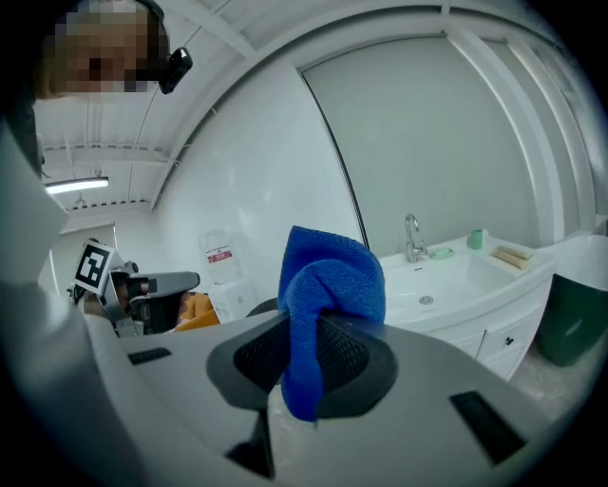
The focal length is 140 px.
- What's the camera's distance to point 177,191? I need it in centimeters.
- 189.2 centimeters
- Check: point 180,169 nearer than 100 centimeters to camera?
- No
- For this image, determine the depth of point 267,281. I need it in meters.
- 1.201 meters
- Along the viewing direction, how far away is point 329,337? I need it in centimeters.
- 8.2 centimeters
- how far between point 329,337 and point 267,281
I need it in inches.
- 47.3 inches
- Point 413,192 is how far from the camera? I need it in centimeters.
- 76.1 centimeters
